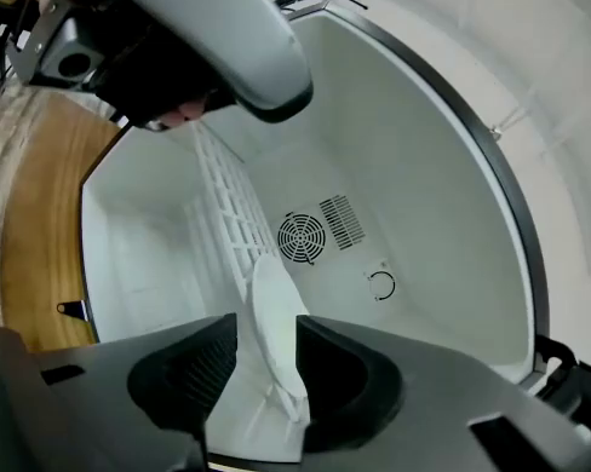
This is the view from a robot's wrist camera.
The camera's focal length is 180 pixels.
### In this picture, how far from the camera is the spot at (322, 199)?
317 mm

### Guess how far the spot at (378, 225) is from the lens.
298 mm

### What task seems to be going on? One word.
Loading

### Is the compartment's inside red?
No, it's white.

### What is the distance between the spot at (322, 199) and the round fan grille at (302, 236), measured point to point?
75 mm

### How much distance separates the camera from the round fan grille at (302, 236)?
316 mm

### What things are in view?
Gripper jaws, white-lined compartment, white rack, white disc, vents, wooden surface

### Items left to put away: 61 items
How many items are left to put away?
There are 61 items left to put away.

